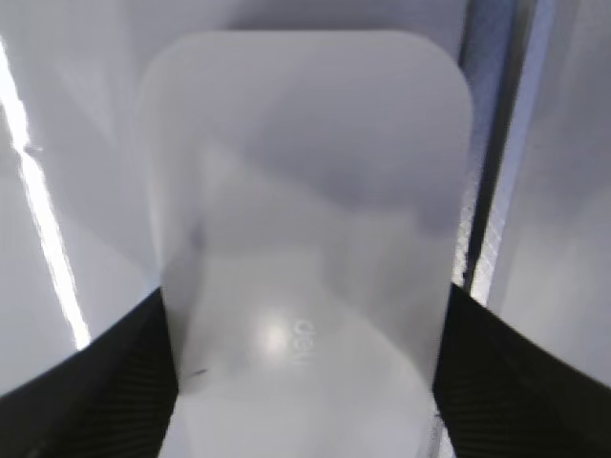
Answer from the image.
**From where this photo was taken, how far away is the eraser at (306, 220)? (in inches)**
roughly 3.6 inches

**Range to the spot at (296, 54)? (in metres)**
roughly 0.081 metres

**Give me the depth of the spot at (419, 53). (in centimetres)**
roughly 8.1 centimetres

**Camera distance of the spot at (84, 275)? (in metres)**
roughly 0.147 metres

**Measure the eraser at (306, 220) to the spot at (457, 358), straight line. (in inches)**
roughly 1.7 inches

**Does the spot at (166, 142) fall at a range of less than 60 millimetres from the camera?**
no

